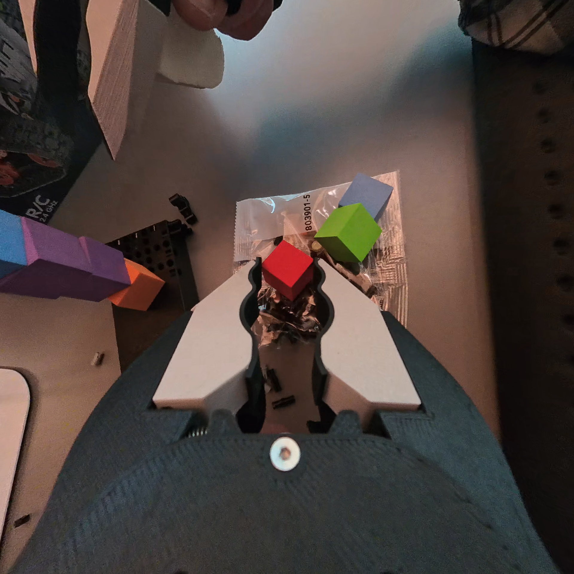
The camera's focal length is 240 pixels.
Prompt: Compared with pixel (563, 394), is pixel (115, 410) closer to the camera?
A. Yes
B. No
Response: A

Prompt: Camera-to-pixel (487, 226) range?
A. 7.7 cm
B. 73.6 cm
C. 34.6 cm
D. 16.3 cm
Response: D

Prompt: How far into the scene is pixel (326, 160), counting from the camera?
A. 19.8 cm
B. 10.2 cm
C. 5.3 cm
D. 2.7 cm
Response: A

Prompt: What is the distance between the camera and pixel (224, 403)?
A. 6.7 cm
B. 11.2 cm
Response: A

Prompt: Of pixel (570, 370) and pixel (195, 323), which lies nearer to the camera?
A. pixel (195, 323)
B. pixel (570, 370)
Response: A

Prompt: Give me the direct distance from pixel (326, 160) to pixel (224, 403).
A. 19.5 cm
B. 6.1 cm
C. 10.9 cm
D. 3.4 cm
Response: A

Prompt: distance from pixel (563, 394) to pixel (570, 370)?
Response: 1.3 cm

